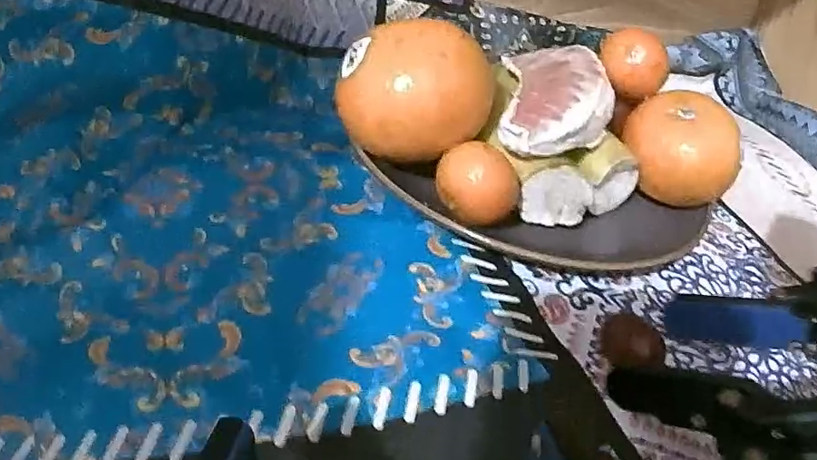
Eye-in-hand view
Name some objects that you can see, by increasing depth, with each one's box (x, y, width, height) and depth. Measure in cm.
- large orange fruit: [335, 19, 159, 143]; 20.2 cm
- large orange fruit: [622, 91, 119, 116]; 22.8 cm
- large orange fruit: [600, 27, 69, 75]; 23.7 cm
- dark oval plate: [355, 147, 356, 126]; 24.0 cm

